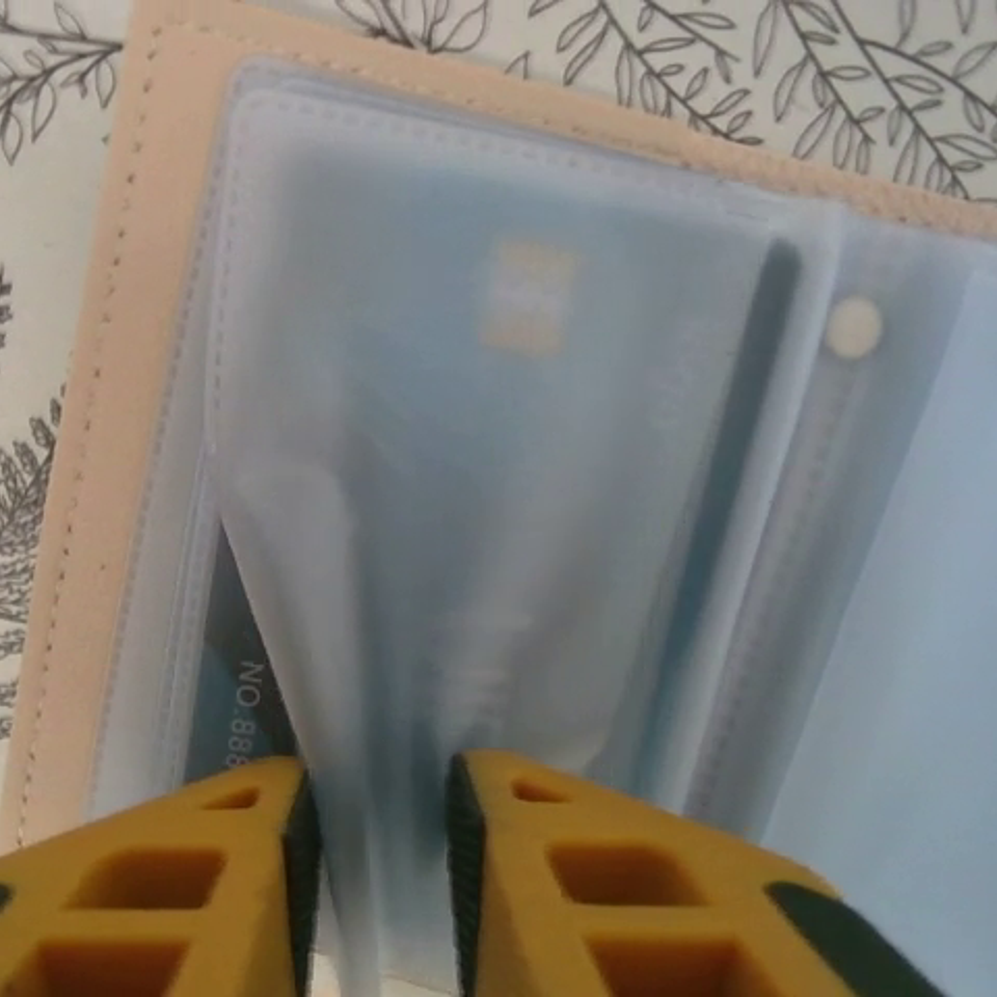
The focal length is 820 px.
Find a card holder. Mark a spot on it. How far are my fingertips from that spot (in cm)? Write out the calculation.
Where the fingertips would meet: at (385, 795), depth ≈ 9.4 cm
Card holder: at (541, 420), depth ≈ 9.0 cm
Ahead = object depth - fingertip depth = 9.0 - 9.4 = -0.4 cm
Right of the fingertips ≈ 1.7 cm
Down from the fingertips ≈ -4.3 cm
Straight-line distance = √(ahead² + right² + down²) = √((-0.4)² + 1.7² + (-4.3)²) = 4.6 cm
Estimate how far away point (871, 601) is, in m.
0.09
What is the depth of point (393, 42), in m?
0.09
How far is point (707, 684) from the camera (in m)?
0.10
